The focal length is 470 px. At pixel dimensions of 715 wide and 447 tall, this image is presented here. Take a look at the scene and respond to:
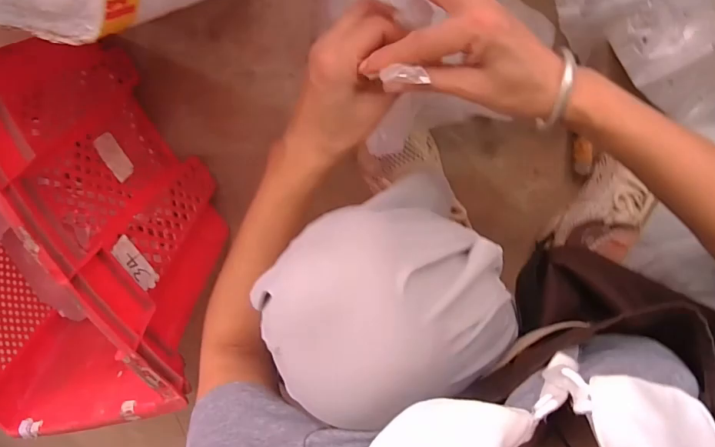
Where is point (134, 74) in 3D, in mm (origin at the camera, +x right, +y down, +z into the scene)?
(-302, -185, 554)

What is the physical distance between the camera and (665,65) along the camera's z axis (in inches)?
17.73

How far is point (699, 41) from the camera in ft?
1.378

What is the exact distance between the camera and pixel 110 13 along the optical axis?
236mm

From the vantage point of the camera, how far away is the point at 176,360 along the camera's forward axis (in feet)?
1.482

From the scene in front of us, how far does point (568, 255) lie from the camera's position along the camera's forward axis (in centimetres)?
36.3

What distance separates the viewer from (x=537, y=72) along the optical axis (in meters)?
0.249

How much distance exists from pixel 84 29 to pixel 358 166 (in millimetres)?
386

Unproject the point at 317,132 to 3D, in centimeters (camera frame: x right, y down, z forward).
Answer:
(-2.7, -6.0, 30.9)

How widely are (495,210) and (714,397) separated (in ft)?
1.417

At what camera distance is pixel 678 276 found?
1.235 feet

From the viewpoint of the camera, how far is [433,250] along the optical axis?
0.245 m

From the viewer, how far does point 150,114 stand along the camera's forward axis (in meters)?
0.588

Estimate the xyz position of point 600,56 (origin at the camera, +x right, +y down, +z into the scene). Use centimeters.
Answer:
(28.7, -19.8, 48.5)
